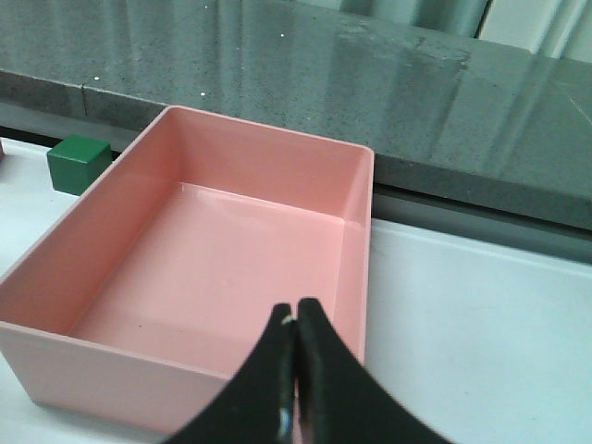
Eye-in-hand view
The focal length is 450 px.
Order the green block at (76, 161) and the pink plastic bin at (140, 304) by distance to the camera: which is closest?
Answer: The pink plastic bin
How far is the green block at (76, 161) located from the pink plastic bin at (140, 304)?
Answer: 7.5 inches
